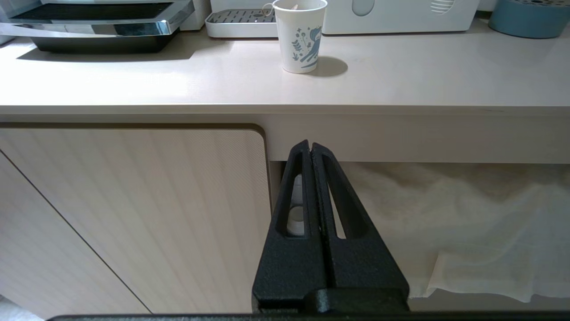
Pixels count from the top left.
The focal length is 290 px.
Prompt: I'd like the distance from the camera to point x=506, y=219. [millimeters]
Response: 658 mm

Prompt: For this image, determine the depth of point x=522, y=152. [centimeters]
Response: 41.7 cm

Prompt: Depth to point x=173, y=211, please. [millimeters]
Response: 529 mm

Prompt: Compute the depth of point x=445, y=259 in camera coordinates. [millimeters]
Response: 717 mm

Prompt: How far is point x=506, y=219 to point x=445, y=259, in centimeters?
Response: 16.5 cm

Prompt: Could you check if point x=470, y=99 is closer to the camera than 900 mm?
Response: yes

